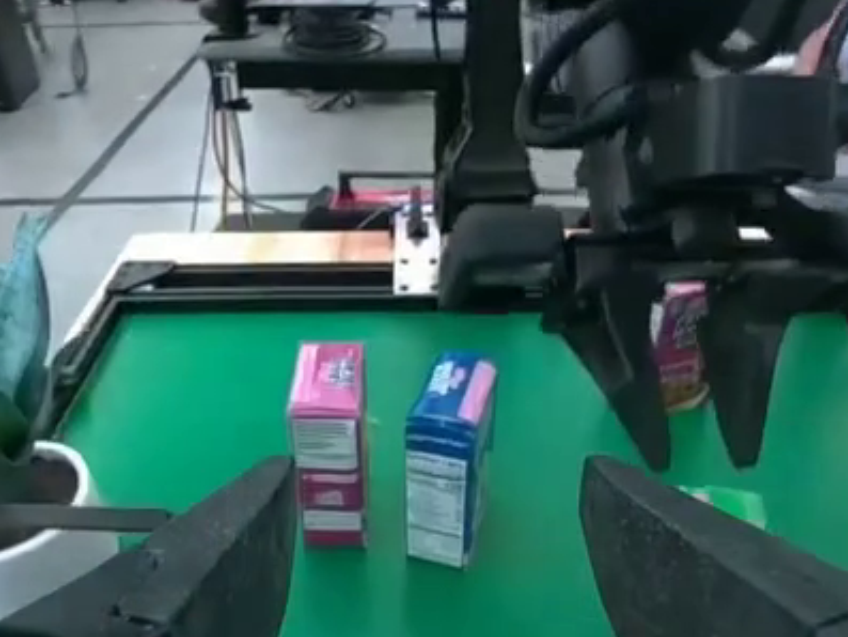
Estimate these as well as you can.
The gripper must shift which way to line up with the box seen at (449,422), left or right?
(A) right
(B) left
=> (A)
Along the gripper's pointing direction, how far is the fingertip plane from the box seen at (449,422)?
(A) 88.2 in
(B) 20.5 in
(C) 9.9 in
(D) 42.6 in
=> (C)
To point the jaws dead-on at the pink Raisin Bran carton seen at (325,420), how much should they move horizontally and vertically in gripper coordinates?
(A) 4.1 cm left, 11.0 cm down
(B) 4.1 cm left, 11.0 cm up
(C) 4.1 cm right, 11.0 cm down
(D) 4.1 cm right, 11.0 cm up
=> (A)
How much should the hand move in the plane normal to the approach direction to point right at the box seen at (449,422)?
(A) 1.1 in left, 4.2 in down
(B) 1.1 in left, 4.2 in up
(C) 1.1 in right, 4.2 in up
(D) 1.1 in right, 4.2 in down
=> (D)
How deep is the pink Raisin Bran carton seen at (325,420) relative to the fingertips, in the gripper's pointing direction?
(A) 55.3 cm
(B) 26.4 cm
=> (B)
